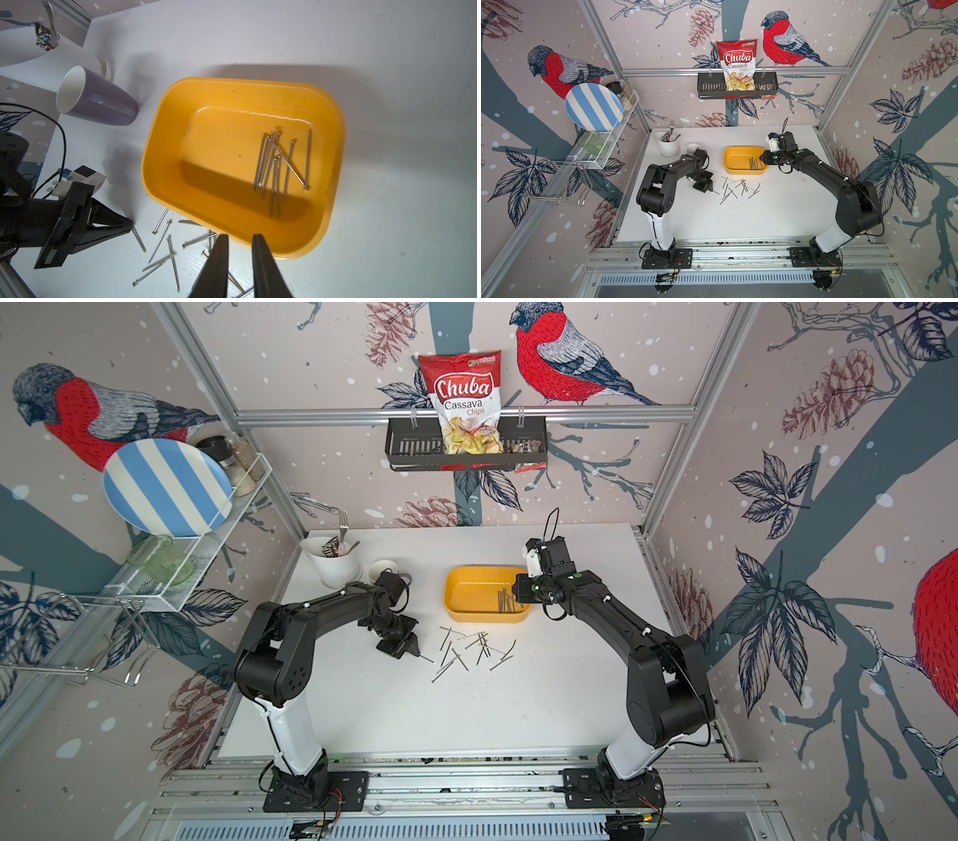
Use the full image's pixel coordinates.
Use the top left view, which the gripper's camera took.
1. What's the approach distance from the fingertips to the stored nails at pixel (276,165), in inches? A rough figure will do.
5 inches
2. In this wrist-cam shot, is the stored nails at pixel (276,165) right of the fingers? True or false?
true
